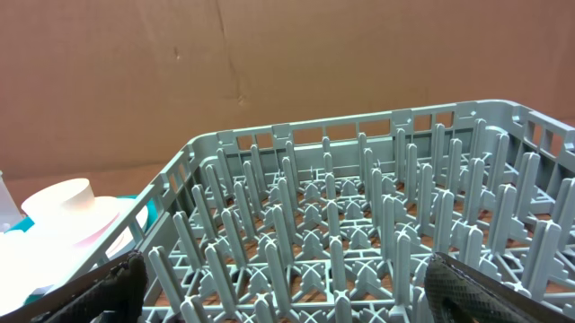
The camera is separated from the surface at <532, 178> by 32.3 centimeters.
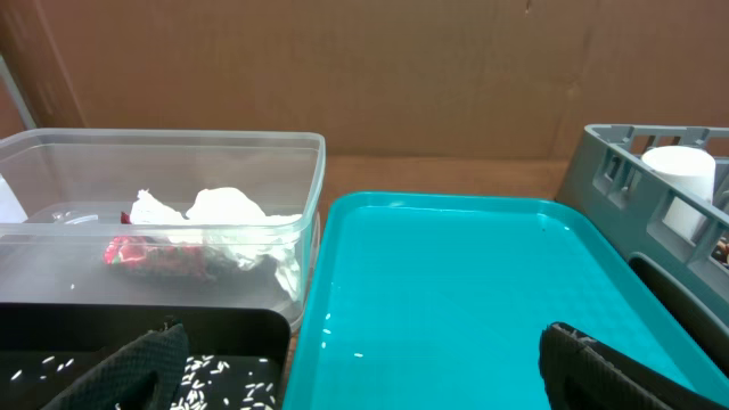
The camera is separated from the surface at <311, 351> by 27.5 centimeters.
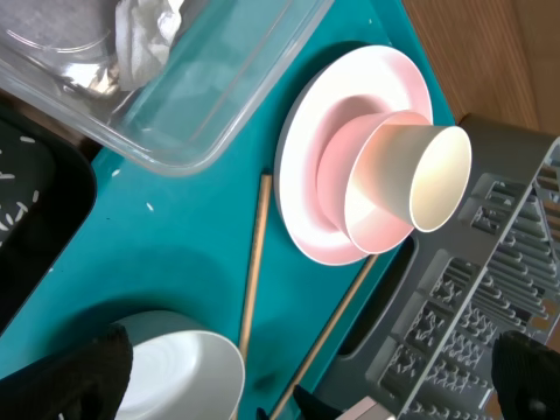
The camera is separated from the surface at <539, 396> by 7.3 centimeters.
